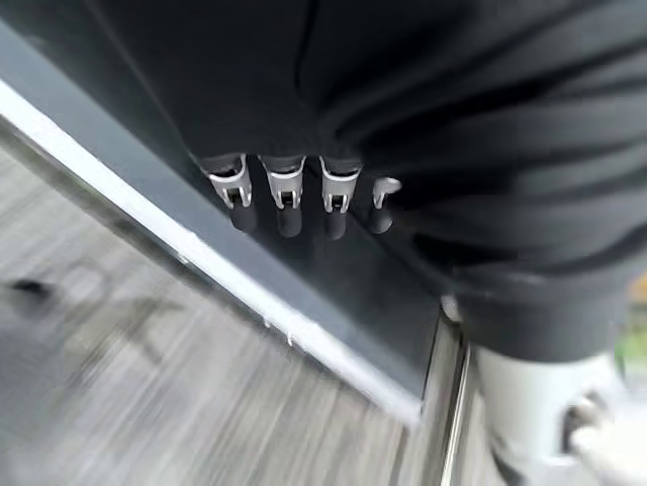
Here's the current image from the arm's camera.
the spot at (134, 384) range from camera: 20.3 inches
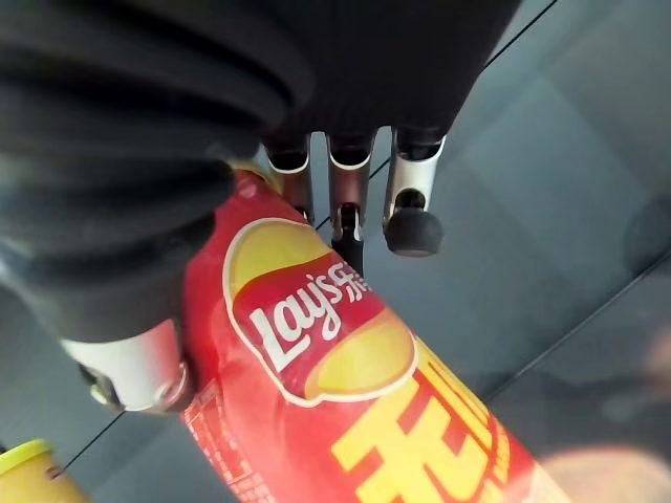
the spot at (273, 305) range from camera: 3.2 inches
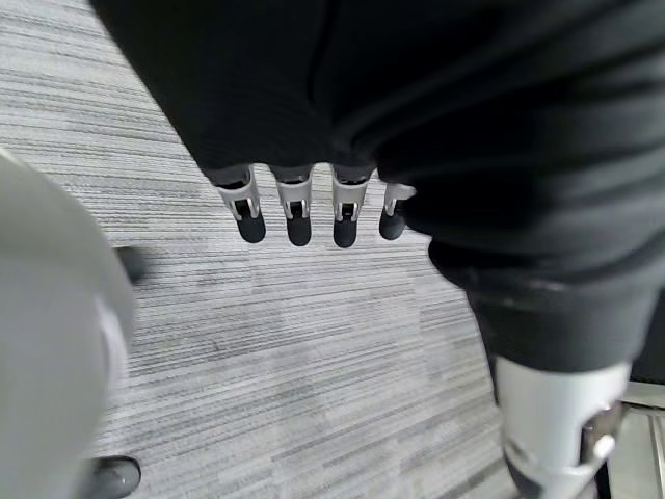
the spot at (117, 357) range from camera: 6.8 inches
